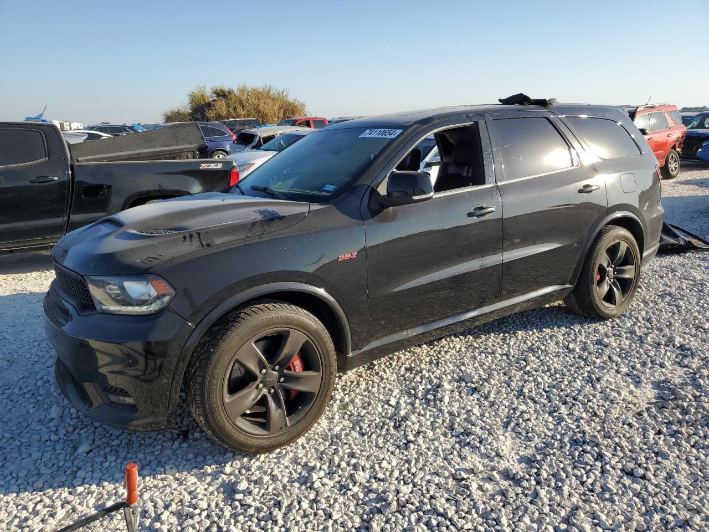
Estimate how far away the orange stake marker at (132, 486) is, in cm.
197.7
